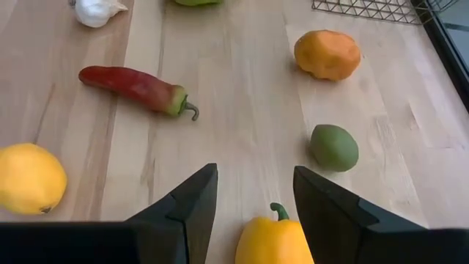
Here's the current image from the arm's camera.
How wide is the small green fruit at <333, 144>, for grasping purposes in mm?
~52 mm.

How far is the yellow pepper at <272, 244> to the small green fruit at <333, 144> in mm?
~137 mm.

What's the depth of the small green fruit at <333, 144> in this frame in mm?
~266 mm.

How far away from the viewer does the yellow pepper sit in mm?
~183 mm.

